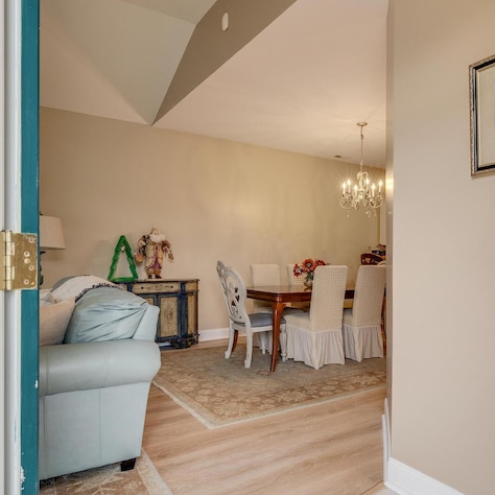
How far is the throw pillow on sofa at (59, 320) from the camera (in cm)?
199.7
